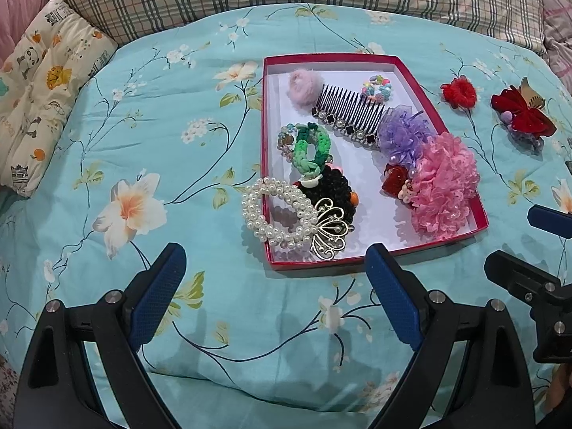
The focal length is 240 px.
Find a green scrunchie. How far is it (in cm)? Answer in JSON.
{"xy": [309, 133], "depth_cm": 25.4}
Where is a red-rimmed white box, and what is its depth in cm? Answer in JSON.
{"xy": [382, 218], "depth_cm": 20.9}
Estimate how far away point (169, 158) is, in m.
0.276
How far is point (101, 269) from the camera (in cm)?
19.9
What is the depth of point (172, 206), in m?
0.238
